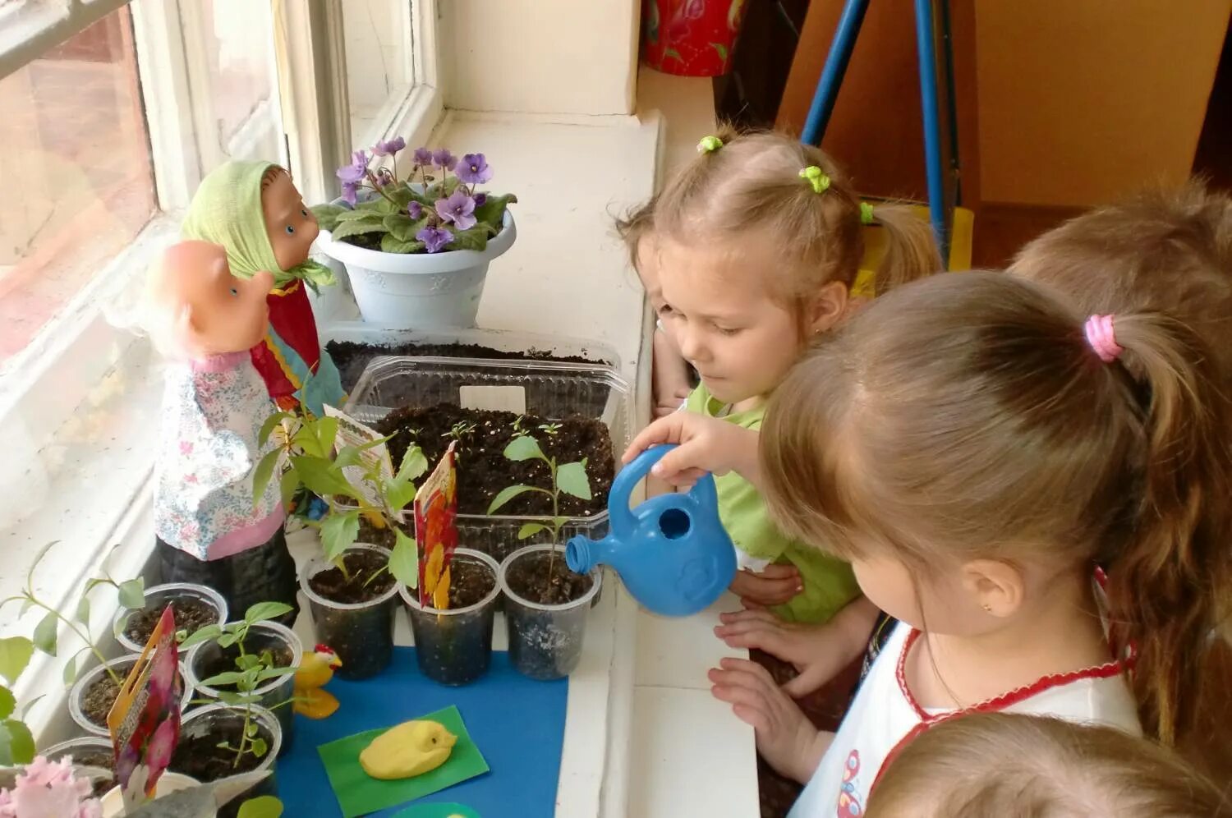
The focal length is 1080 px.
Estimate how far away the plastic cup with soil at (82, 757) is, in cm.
74.7
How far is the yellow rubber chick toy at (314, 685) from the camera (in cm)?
91.2
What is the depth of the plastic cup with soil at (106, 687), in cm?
79.6
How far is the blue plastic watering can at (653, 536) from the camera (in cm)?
100.2
